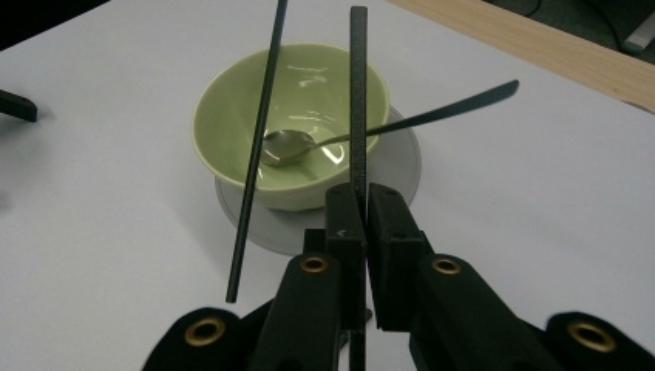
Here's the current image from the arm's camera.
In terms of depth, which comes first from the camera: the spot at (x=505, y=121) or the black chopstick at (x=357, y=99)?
I'd say the black chopstick at (x=357, y=99).

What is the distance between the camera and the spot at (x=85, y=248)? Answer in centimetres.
Looks like 25 cm.

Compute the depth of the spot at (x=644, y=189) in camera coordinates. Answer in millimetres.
Maybe 233 mm.

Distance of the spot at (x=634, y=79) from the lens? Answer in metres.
Depth: 0.32 m.

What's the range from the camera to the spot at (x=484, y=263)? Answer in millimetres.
It's 216 mm away.

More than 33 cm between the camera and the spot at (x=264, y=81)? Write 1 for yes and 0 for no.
0

